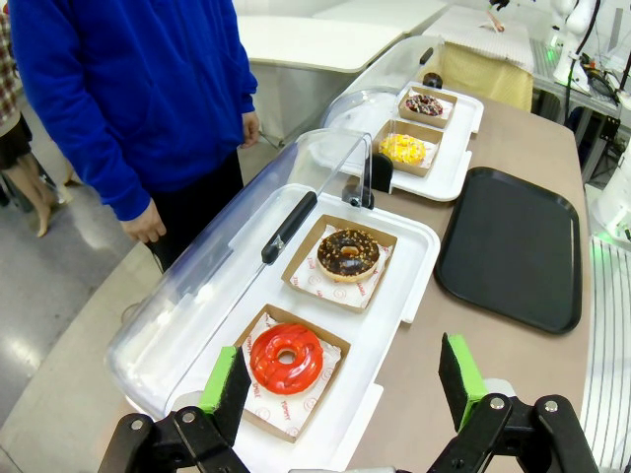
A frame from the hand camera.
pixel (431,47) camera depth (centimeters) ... 90
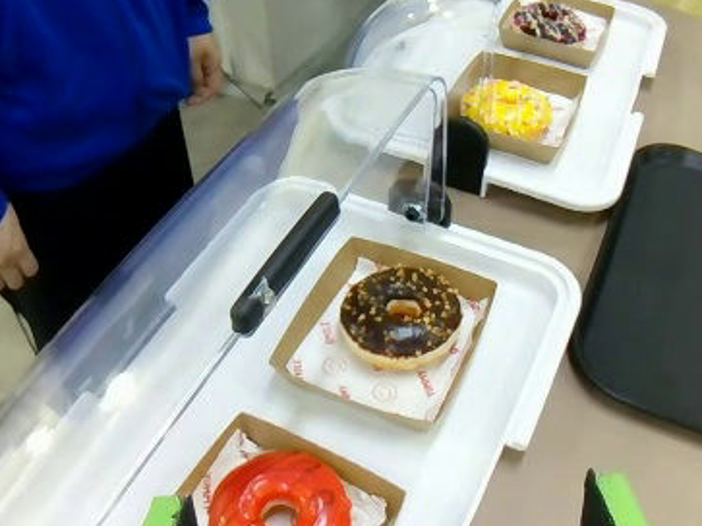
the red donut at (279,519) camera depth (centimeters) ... 42
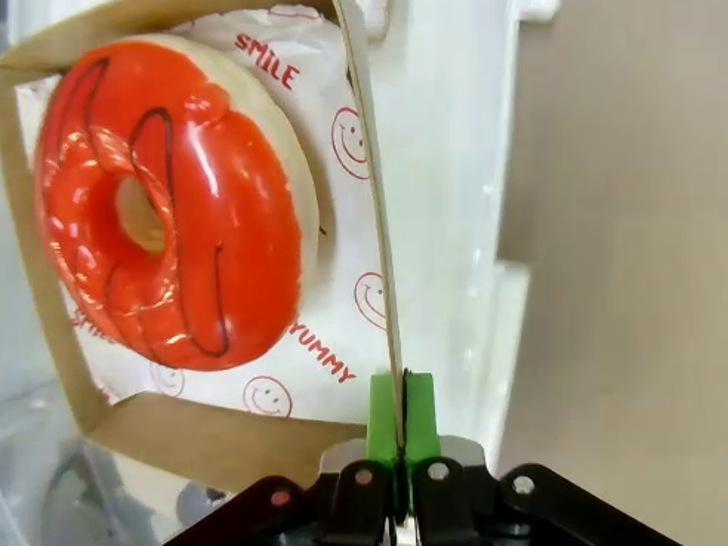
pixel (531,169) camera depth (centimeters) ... 22
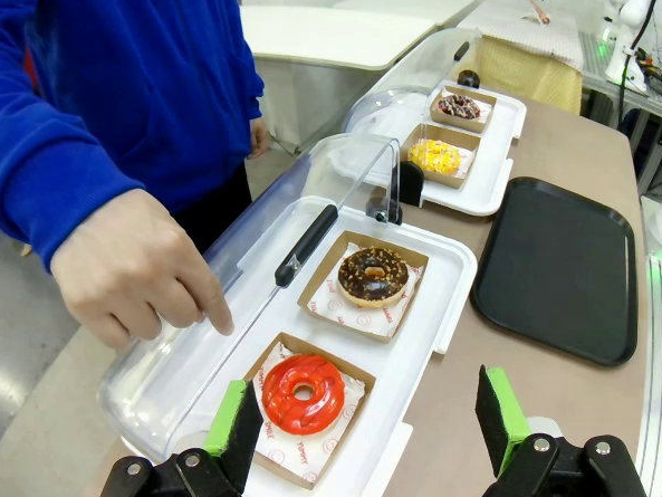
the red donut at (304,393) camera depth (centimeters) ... 43
